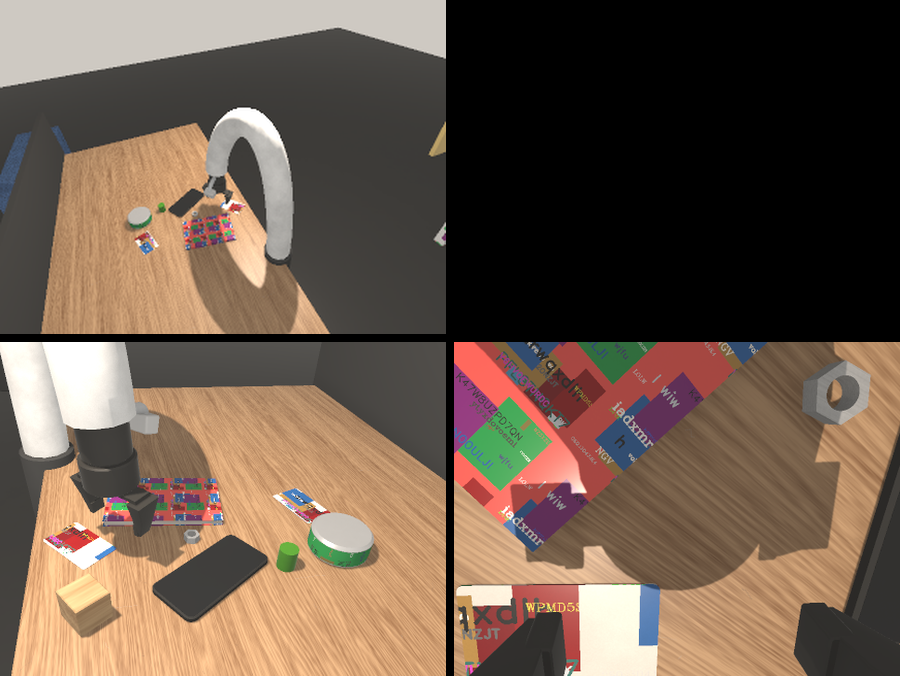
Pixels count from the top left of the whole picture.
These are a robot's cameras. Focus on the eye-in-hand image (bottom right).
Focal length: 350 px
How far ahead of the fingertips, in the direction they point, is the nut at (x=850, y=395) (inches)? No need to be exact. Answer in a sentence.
To be level with the nut at (x=850, y=395), the gripper must still advance 2 in.
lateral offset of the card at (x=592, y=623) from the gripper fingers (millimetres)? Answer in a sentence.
I need to move sideways to line up with the card at (x=592, y=623), and the move is 32 mm to the left.
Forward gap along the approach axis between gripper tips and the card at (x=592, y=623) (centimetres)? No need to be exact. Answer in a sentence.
Counting only the direction the gripper points, the card at (x=592, y=623) is ahead of the jaw tips by 4 cm.
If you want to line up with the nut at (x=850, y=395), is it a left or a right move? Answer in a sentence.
The nut at (x=850, y=395) lies to the gripper's right.
